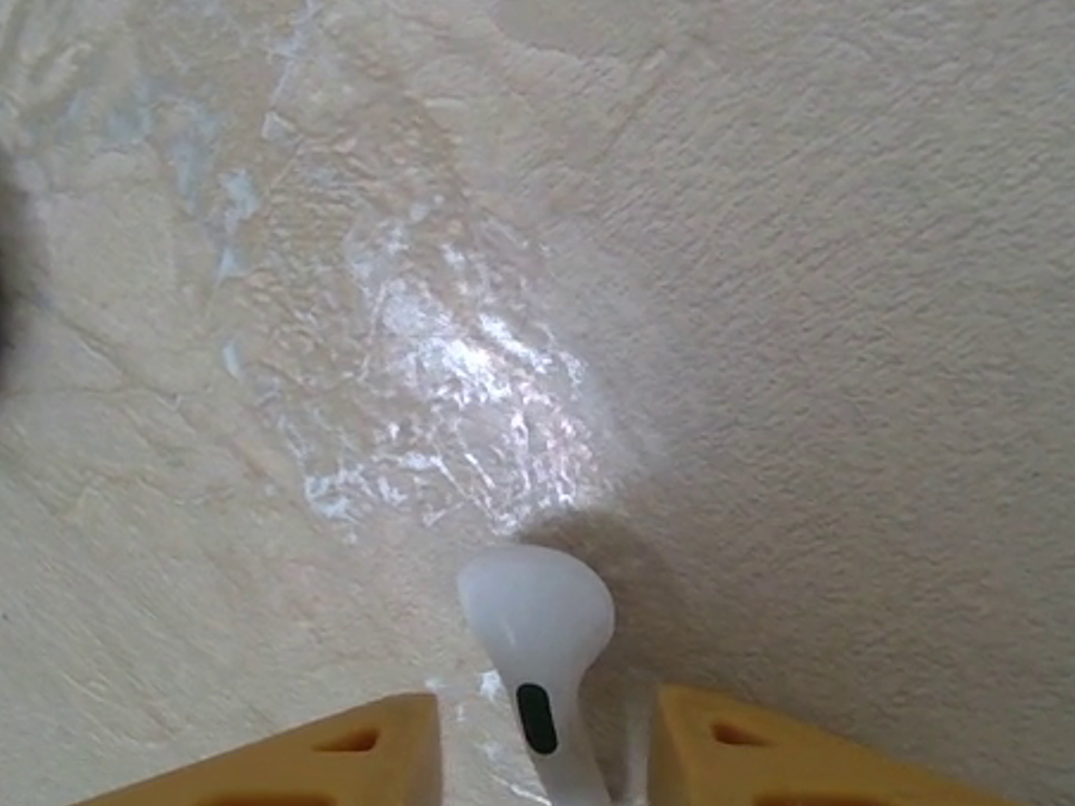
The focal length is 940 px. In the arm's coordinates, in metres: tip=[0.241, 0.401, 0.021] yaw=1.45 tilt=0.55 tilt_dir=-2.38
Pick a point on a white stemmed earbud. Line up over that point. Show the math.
White stemmed earbud: pixel (538, 609)
Where the gripper would land: (548, 733)
Gap right in the image ≈ -0.001 m
Gap up in the image ≈ 0.012 m
Image right, in the arm's axes = (cos(yaw), sin(yaw)) = (cos(1.45), sin(1.45)) = (0.121, 0.993)
Image up, in the arm's axes = (-sin(yaw), cos(yaw)) = (-0.993, 0.121)
Move = gap right · image right + gap up · image up = -0.001 · (0.121, 0.993) + 0.012 · (-0.993, 0.121) = (-0.012, 0.000) m
New position = tip + move = (0.241, 0.401) + (-0.012, 0.000) = (0.229, 0.401) m
Distance to move = √((-0.012)² + 0.000²) = 0.012 m
Already lined up (within 0.02 m)? 0.012 < 0.02, so yes
